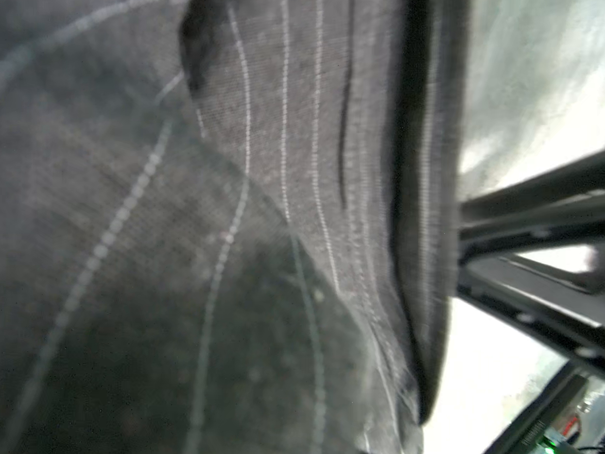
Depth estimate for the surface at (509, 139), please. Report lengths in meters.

Approx. 0.183 m

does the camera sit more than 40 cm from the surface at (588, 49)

No

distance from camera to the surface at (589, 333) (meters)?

Approx. 0.104 m

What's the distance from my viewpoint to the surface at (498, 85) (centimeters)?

Approx. 16.4 cm

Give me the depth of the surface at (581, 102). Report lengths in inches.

Approx. 8.6 in

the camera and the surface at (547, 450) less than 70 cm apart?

Yes

